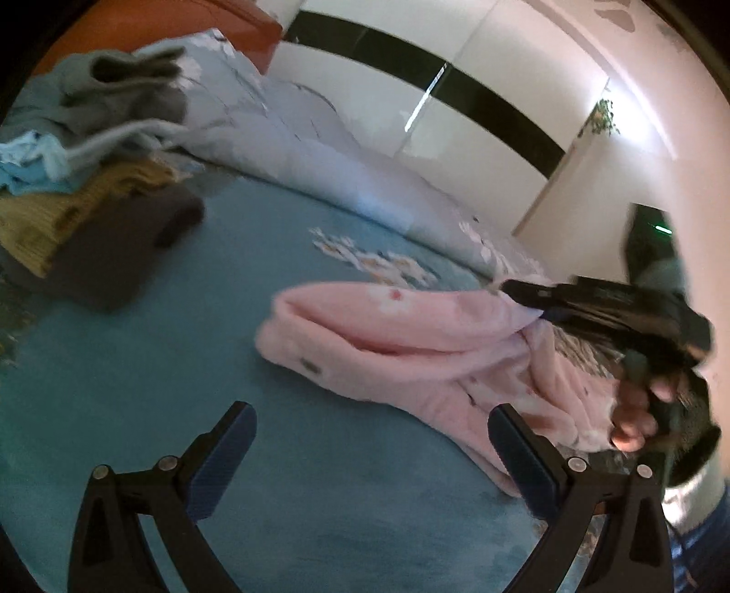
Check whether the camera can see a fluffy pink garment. yes
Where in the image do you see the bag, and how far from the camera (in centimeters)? This photo doesn't show any bag.
